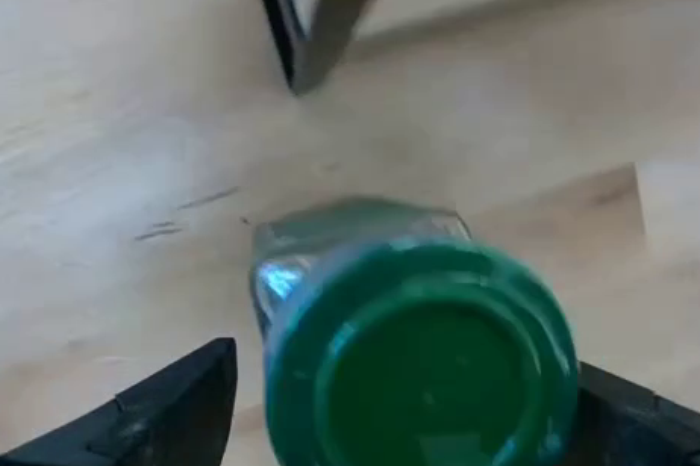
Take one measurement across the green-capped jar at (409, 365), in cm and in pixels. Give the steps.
Actual span ≈ 4.3 cm
Opposite edges: (266, 381), (575, 348)
Span in the image = √((575 − 266)² + (381 − 348)²) = 311 px
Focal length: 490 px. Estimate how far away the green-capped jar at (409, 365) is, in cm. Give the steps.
Depth = focal length × actual span / span in the image = 490 × 4.3 / 311 = 6.8 cm
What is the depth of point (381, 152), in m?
0.166
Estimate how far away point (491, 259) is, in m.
0.063
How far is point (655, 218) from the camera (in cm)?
18.1
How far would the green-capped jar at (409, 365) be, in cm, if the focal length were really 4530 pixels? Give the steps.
Depth = focal length × actual span / span in the image = 4530 × 4.3 / 311 = 62.6 cm
